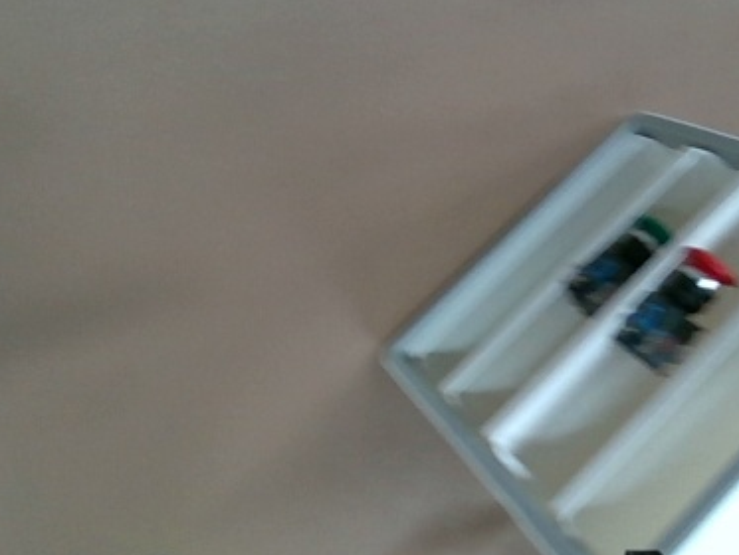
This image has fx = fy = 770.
In camera coordinates, pixel x=308, y=219 has a depth of 53.9 centimetres.
The estimated depth of pixel x=100, y=228 from the camera is 49.3 centimetres.
Looking through the camera, pixel x=617, y=486 is about 40.8 centimetres away.
Pixel x=670, y=538 appears at a camera distance of 35.9 centimetres.
The camera's distance to pixel x=611, y=333 comes out to 46.7 centimetres.
